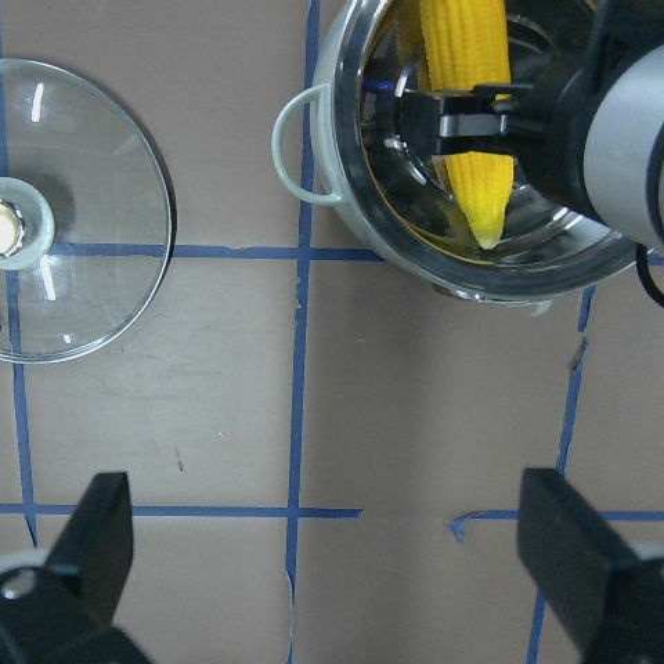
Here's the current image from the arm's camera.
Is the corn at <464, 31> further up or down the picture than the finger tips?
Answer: In the picture, the corn at <464, 31> appears further up.
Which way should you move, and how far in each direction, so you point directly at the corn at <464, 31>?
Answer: I'd say 4 inches right and 7 inches up.
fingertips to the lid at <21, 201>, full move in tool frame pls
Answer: 8 inches left, 3 inches up and 13 inches forward in the gripper frame.
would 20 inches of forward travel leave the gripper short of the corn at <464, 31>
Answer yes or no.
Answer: No
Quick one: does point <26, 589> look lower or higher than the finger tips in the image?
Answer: In the image, point <26, 589> appears lower than the finger tips.
